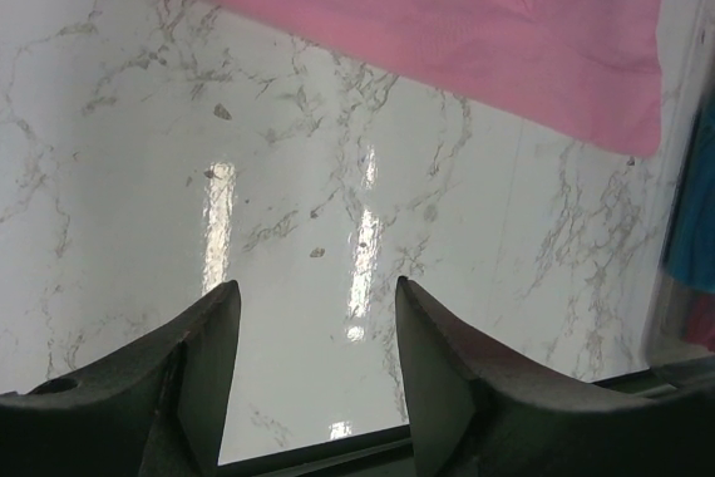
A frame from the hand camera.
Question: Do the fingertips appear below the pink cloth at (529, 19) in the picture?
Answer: yes

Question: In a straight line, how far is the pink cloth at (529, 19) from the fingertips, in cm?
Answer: ~31.3 centimetres

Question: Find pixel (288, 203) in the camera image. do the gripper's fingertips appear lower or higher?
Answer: lower

